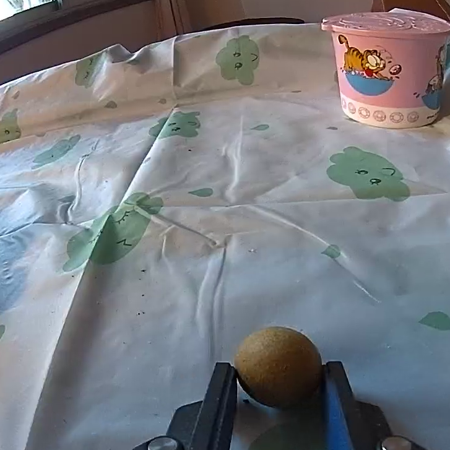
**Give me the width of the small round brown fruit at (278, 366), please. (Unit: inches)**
1.0 inches

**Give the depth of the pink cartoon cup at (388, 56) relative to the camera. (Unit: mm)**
228 millimeters

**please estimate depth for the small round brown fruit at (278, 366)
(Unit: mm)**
109 millimeters

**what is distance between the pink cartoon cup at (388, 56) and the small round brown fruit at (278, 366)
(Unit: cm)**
23.1 centimeters

